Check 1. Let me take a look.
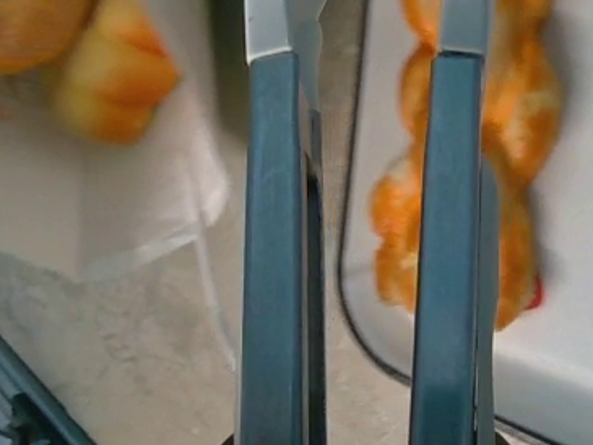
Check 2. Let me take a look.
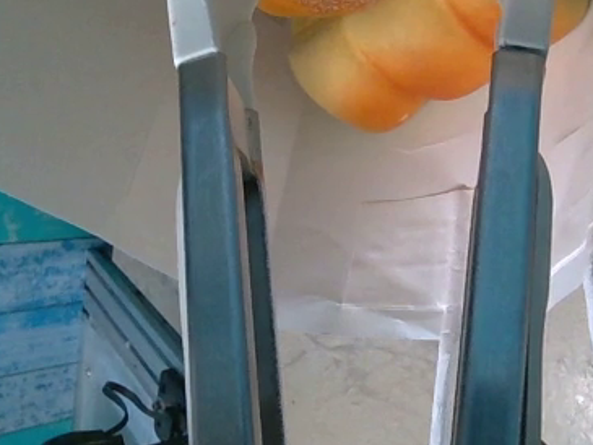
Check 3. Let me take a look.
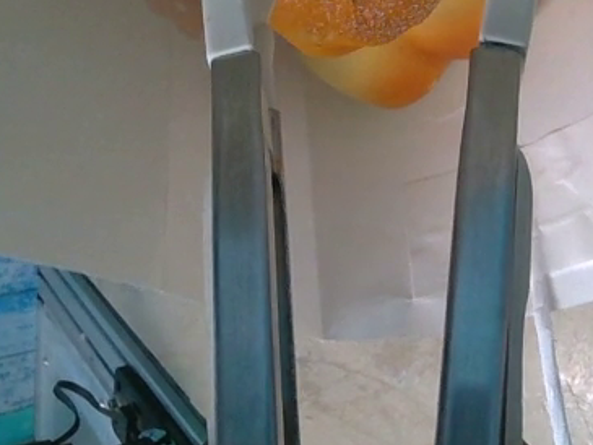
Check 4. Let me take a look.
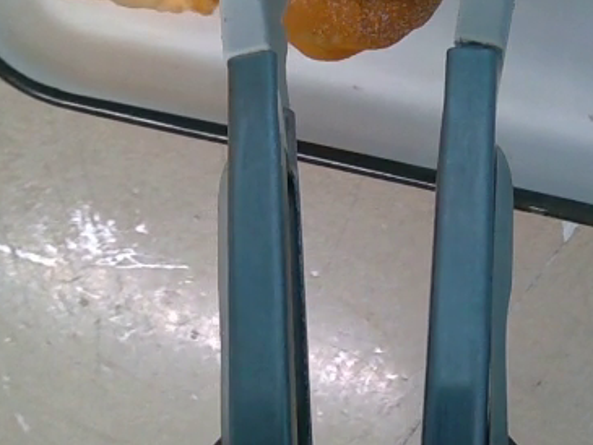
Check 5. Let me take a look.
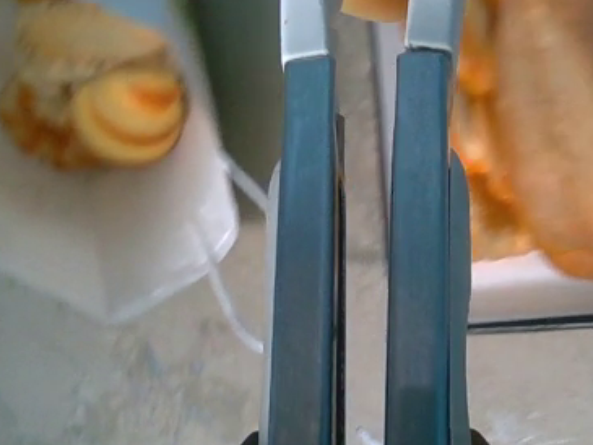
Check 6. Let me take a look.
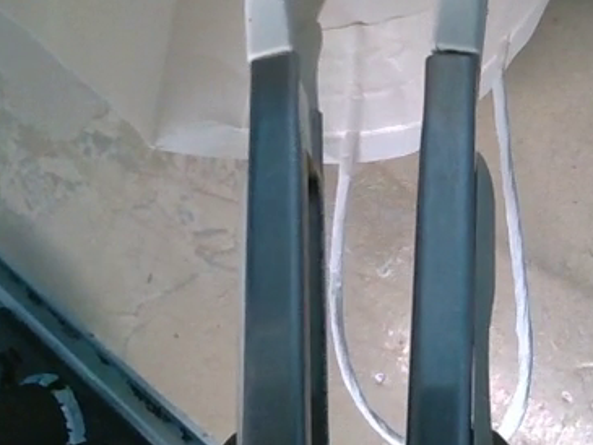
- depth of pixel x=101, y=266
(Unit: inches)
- Roughly 15.8 in.
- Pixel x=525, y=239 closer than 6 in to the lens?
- No.
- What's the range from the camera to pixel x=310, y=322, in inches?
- Roughly 3.1 in.
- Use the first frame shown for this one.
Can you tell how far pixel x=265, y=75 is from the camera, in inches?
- Roughly 3.5 in.
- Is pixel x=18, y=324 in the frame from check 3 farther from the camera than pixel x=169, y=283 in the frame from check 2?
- Yes.
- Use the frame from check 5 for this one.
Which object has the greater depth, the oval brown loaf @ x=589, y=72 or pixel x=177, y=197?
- Pixel x=177, y=197.
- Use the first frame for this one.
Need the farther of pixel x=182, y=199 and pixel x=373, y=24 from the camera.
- Pixel x=182, y=199.
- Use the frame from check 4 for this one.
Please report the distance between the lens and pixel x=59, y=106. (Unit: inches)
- Roughly 8.0 in.
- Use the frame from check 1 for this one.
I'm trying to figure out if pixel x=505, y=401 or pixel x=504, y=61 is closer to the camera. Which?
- Pixel x=504, y=61.
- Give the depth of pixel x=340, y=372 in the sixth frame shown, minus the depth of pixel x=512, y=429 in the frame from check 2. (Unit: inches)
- 8.7 in.
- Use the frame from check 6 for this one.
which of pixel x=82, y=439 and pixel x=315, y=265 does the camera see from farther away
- Pixel x=82, y=439.
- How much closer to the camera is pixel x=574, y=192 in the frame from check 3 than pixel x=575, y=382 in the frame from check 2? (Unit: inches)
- 1.7 in.
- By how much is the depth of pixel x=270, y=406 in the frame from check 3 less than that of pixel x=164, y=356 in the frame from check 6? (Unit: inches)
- 11.6 in.
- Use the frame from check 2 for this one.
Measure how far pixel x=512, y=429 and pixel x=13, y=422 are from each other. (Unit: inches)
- Roughly 31.3 in.
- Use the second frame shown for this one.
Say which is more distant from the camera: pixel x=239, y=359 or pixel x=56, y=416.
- Pixel x=56, y=416.
